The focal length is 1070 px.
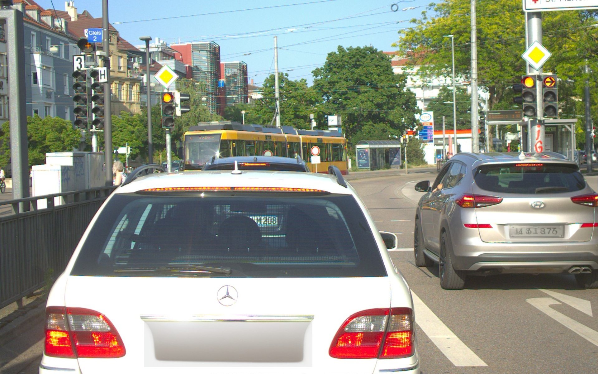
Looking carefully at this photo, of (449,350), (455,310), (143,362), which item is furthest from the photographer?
(455,310)

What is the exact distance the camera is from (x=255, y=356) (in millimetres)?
4492

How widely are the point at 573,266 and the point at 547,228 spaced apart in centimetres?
51

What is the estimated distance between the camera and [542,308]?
11.2m

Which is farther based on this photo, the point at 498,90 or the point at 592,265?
the point at 498,90

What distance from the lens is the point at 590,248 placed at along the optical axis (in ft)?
38.9

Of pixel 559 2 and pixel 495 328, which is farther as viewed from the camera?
pixel 559 2

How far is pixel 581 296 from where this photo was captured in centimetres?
1206

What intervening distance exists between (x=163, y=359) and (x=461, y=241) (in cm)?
815

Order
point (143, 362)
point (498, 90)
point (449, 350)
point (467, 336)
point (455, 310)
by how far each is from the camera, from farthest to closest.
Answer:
point (498, 90) → point (455, 310) → point (467, 336) → point (449, 350) → point (143, 362)

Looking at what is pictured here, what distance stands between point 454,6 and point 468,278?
62.9 metres

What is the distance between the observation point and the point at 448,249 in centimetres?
1300

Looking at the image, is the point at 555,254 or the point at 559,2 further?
the point at 559,2

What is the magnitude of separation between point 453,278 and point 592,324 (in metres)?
2.45

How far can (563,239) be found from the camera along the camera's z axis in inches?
461

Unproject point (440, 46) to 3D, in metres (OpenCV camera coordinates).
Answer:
(9.62, -9.11, 71.67)

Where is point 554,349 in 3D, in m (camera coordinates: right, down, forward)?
(2.13, 1.36, 8.84)

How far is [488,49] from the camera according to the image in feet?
228

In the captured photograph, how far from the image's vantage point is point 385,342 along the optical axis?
4.52 meters

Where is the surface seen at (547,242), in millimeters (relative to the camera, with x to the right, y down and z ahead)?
(2783, 653, 11864)

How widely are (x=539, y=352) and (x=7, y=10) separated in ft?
18.7

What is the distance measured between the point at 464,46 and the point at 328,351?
6758 cm

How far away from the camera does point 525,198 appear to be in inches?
467
